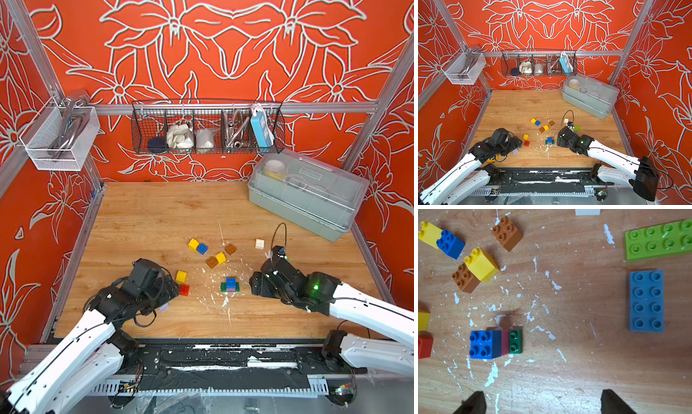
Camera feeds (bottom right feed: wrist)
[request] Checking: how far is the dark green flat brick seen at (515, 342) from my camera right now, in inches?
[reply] Around 8 in.
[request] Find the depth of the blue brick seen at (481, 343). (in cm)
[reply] Roughly 17 cm from the viewpoint.
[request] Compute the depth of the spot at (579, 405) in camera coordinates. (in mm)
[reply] 184 mm from the camera.
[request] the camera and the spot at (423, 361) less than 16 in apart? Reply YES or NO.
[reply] YES
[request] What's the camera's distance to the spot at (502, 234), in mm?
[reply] Approximately 208 mm.
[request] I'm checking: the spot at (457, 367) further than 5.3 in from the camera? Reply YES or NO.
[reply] YES
